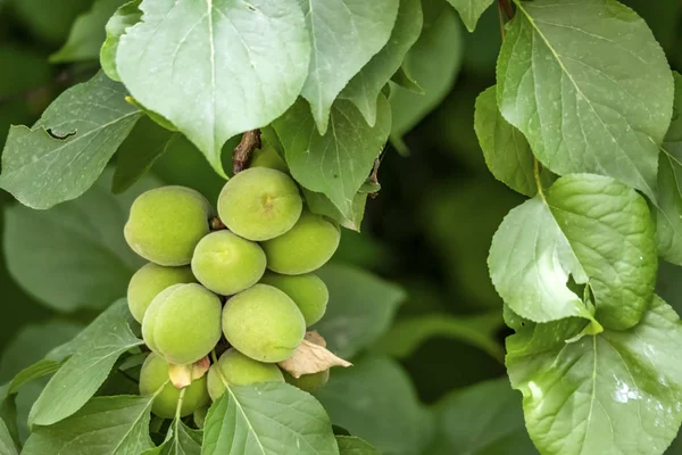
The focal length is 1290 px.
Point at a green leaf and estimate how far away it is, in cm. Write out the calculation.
Position in the image: (576, 249)
Edge pixels: (490, 263), (654, 242)
Apparent size = √((654 − 490)² + (263 − 242)²) = 165 px
Actual size ≈ 5.9 cm
Distance from the camera = focal length × actual size ÷ apparent size = 1290 × 5.9 ÷ 165 = 46.1 cm
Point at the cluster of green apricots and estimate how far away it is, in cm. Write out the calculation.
Position in the image: (225, 286)
Edge pixels: (171, 418), (271, 167)
Apparent size = √((271 − 171)² + (418 − 167)²) = 270 px
Actual size ≈ 10.0 cm
Distance from the camera = focal length × actual size ÷ apparent size = 1290 × 10.0 ÷ 270 = 47.8 cm
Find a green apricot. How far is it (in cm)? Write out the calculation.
Position in the image: (167, 224)
Edge pixels: (132, 248), (206, 200)
Apparent size = √((206 − 132)² + (248 − 200)²) = 88 px
Actual size ≈ 3.3 cm
Distance from the camera = focal length × actual size ÷ apparent size = 1290 × 3.3 ÷ 88 = 48.4 cm
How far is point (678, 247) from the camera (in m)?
0.48
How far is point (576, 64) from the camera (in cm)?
47.5
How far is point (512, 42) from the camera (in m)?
0.48
